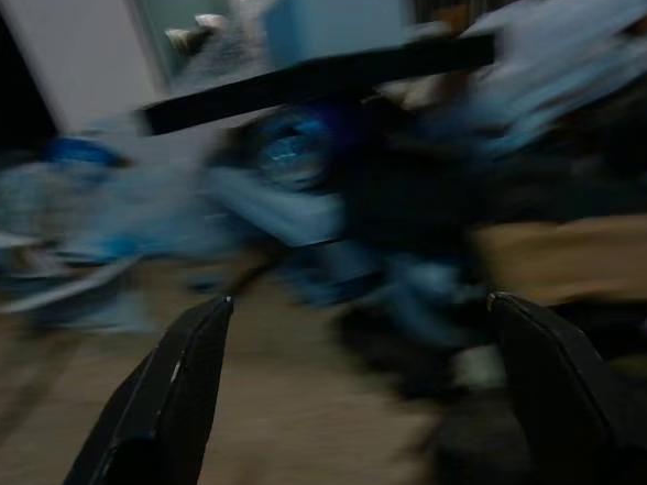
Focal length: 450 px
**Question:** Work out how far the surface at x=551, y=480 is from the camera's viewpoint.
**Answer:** 3.0in.

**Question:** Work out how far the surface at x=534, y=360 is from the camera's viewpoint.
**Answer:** 3.5in.

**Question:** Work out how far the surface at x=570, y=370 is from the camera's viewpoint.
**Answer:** 2.9in.

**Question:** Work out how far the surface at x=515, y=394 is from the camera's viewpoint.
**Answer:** 3.8in.

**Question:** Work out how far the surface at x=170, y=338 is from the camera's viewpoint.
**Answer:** 3.3in.

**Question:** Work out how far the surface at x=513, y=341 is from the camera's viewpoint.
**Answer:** 3.8in.

